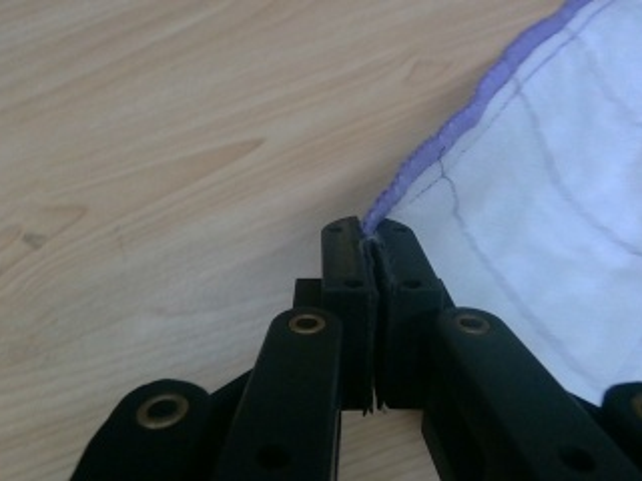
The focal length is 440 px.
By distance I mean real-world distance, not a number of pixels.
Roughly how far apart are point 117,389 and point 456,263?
115 mm

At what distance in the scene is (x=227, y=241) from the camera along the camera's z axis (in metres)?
0.156

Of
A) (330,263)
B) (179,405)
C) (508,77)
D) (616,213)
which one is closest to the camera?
(179,405)

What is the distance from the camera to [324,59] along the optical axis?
187mm

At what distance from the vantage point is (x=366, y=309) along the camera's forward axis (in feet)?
0.268

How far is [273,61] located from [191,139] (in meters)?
0.051

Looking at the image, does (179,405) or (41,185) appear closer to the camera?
(179,405)

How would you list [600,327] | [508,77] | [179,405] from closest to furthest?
[179,405], [600,327], [508,77]

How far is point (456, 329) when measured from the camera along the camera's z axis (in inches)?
2.88

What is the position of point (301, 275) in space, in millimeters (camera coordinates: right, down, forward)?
(-6, 12, 149)

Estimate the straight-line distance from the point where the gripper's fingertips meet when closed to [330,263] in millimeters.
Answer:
23

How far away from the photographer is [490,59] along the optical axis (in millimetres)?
180

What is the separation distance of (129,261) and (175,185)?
0.033m

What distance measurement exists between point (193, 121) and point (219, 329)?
0.088 m

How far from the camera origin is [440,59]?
0.182 meters

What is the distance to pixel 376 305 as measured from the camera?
0.085 meters

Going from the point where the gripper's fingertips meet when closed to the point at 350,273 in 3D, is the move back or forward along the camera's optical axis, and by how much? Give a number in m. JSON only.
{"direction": "back", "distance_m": 0.026}

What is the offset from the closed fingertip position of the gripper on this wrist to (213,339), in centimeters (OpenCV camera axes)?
(-4.5, 2.5, 2.9)

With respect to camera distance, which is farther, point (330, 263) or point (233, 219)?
point (233, 219)

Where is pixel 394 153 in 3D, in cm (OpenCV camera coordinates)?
(2.8, -3.3, 16.6)

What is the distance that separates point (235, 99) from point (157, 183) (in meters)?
0.048

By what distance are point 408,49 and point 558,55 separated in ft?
0.197

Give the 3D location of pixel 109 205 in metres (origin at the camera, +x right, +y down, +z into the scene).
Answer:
(-0.081, -0.013, 0.166)

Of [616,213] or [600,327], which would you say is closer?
[600,327]

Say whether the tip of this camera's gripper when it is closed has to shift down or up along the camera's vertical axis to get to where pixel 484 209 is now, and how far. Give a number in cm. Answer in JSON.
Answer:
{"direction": "up", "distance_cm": 1.8}

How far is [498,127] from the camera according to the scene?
0.164 metres

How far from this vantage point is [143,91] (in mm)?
188
